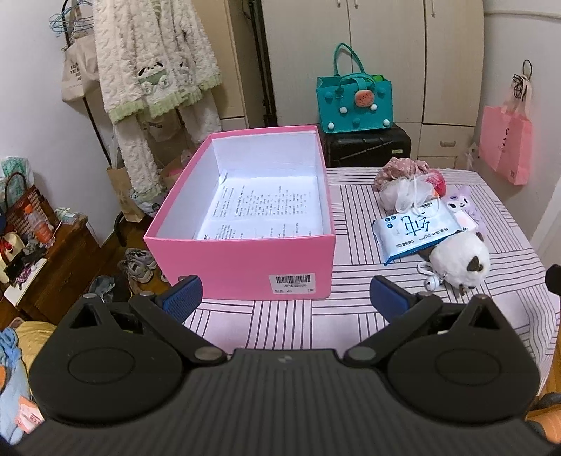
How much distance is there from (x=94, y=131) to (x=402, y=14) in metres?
1.590

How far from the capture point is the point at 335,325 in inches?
10.72

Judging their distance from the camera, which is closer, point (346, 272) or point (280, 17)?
point (346, 272)

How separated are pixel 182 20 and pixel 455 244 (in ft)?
3.719

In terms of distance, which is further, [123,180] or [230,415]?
[123,180]

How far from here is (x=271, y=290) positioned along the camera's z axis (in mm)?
289

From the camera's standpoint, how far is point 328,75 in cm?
96.9

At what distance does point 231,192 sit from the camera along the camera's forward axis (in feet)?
1.598

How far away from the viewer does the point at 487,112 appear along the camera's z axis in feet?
2.636

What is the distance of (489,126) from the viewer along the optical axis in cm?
80.8

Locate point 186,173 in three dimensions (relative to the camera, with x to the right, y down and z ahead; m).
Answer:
(-0.142, -0.063, 0.362)

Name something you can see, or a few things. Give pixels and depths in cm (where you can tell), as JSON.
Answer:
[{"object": "cluttered side table", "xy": [38, 252]}, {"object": "striped table", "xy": [280, 326], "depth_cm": 27.8}, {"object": "wipes pack", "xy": [415, 228], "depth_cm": 33.3}, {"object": "open pink box", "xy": [242, 259], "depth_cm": 25.5}, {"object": "white plush cat", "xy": [459, 261], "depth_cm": 24.7}]

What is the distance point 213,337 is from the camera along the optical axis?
0.272 meters

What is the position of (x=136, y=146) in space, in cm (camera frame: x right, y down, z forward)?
(-51.2, -24.6, 79.2)

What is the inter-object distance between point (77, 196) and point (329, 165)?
49.16 inches

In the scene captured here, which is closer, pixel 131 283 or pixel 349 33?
pixel 349 33

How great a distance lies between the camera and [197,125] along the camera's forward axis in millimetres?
1142

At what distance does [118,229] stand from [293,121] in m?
1.145
